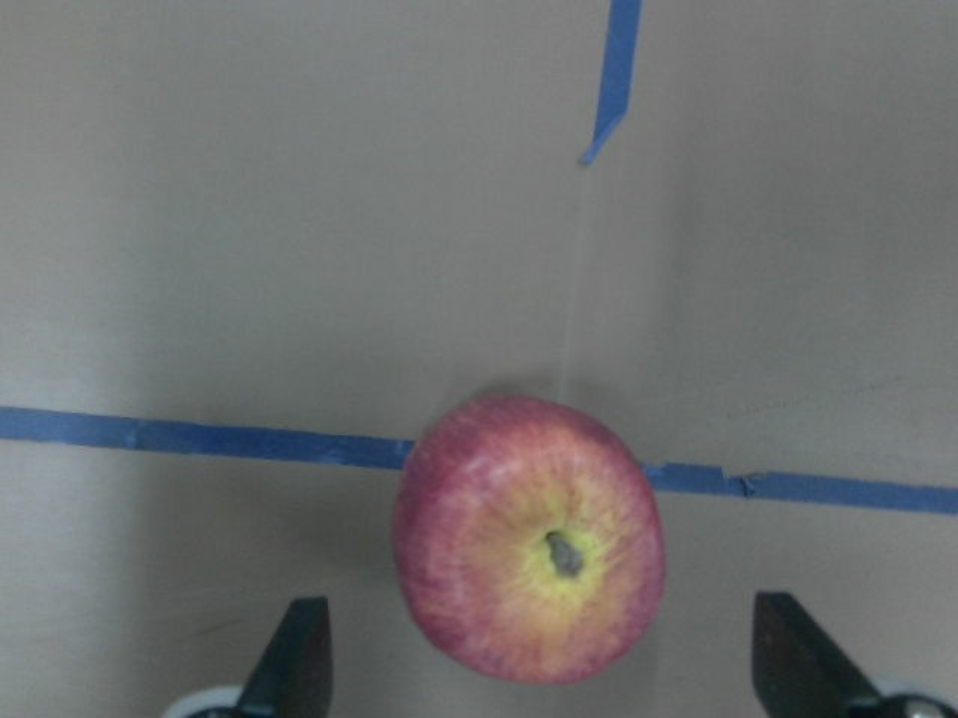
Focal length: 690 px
How far does the TCP still need to travel forward to reach the level of the apple at pixel x=530, y=554?

0.6 centimeters

left/right + up/down from the tool axis to the apple at pixel x=530, y=554

left 0.1 centimeters, then up 1.1 centimeters

